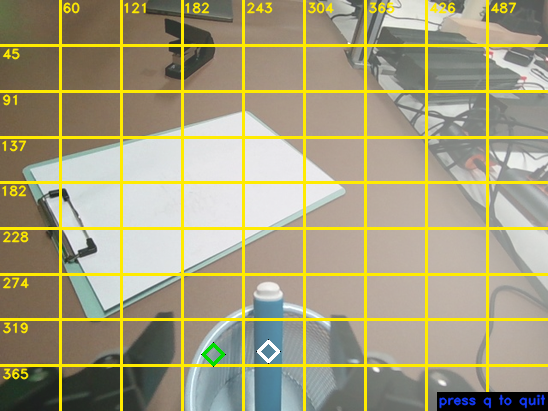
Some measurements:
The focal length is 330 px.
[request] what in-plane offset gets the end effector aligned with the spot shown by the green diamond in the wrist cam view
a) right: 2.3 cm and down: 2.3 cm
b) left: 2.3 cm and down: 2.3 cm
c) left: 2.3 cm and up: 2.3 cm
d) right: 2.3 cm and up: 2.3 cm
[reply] b
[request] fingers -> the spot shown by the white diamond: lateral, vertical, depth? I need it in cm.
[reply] Right: 0.7 cm, down: 1.5 cm and forward: 0.4 cm
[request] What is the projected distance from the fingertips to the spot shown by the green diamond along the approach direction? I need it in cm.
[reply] 1.4 cm
